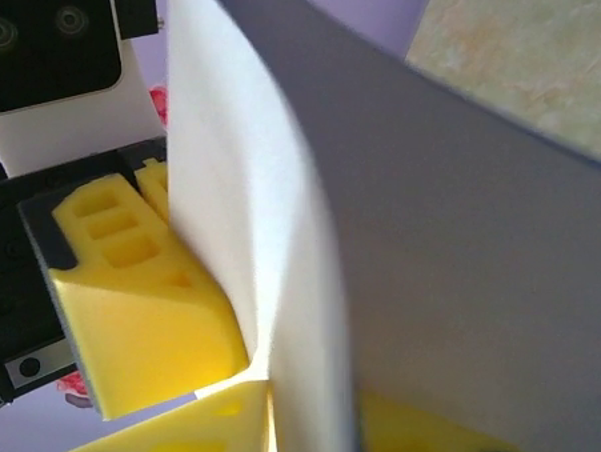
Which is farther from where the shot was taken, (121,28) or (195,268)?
(121,28)

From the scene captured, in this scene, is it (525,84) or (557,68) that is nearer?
(557,68)

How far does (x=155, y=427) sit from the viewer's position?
0.073m

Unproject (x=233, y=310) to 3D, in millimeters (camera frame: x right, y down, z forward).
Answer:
(-13, 16, 99)

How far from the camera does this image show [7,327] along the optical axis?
150 mm

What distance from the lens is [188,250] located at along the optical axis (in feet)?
0.358

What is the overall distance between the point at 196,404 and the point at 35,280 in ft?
0.306

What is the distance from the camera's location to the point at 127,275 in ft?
0.323

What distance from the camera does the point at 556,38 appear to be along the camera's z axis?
0.419 metres

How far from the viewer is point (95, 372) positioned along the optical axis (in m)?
0.099

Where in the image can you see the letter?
(381, 236)

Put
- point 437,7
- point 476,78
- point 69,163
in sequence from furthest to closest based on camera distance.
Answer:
1. point 437,7
2. point 476,78
3. point 69,163

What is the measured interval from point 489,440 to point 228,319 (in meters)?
0.047

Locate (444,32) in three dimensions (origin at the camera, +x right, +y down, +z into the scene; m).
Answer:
(0.162, -0.217, 0.578)

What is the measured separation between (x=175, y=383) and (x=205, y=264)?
2.3 centimetres

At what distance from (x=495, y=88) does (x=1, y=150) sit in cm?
42.9

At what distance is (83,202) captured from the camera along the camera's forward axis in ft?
0.400

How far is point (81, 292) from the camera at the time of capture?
0.314ft
